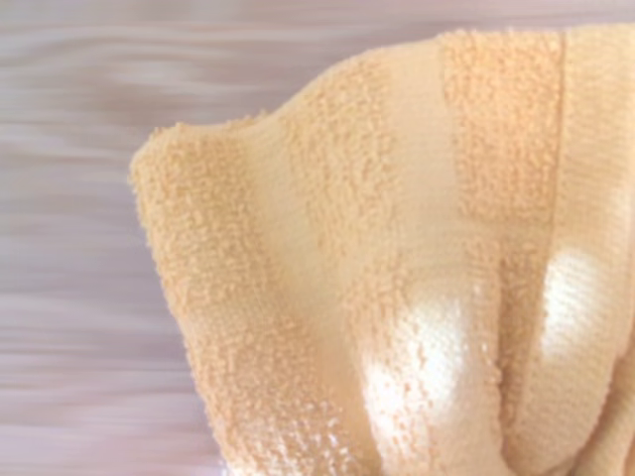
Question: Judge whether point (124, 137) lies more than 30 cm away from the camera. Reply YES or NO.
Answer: NO

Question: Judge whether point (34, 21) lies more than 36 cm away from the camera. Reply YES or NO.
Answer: NO

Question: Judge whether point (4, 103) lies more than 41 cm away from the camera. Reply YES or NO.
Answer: NO

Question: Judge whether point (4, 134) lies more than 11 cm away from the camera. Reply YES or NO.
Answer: YES

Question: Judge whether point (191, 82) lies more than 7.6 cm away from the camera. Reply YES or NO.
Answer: YES

